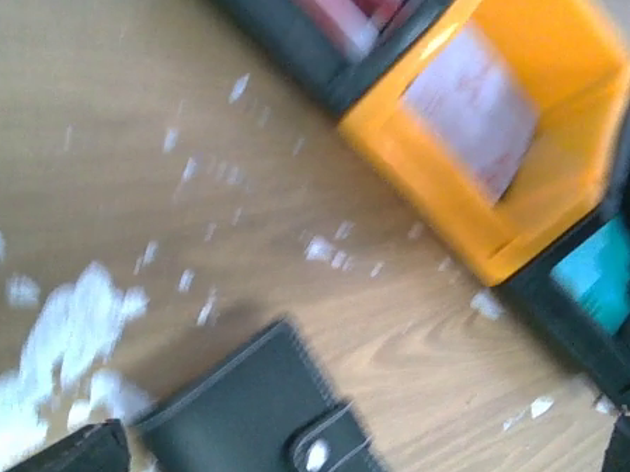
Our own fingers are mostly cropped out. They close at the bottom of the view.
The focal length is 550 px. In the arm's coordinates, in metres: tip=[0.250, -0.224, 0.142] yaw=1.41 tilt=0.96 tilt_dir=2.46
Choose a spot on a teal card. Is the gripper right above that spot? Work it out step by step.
Teal card: at (597, 274)
Spot straight below the gripper: (163, 459)
Offset right in the image ≈ 0.274 m
Offset up in the image ≈ 0.114 m
Image right, in the arm's axes = (cos(yaw), sin(yaw)) = (cos(1.41), sin(1.41)) = (0.160, 0.987)
Image up, in the arm's axes = (-sin(yaw), cos(yaw)) = (-0.987, 0.160)
Move = offset right × image right + offset up × image up = 0.274 × (0.160, 0.987) + 0.114 × (-0.987, 0.160) = (-0.069, 0.289) m
Target = tip + move = (0.250, -0.224) + (-0.069, 0.289) = (0.181, 0.065) m
Length of the move = √((-0.069)² + 0.289²) = 0.297 m
Lined up (within 0.02 m)? 0.297 ≥ 0.02, so no
